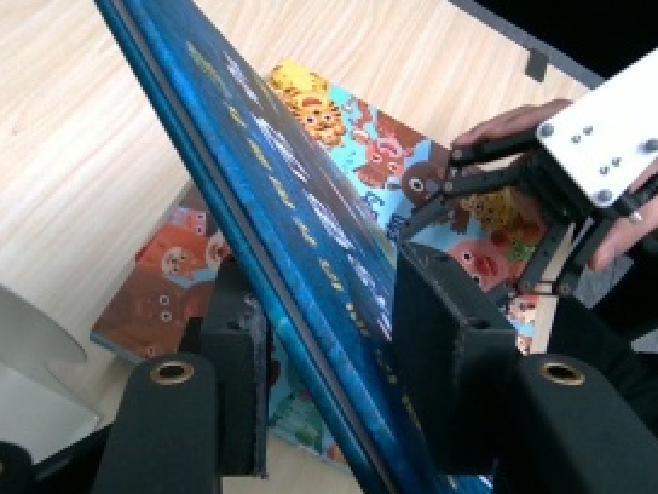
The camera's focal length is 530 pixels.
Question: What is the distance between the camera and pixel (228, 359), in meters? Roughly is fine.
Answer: 0.07 meters

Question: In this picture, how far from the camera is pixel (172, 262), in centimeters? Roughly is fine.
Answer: 31 centimeters

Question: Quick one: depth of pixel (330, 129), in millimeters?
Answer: 402 millimeters

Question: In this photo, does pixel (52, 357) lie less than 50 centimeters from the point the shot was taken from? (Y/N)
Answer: Y

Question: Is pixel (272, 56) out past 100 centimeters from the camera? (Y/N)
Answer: N

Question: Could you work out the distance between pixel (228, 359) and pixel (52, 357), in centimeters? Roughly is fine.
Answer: 17 centimeters

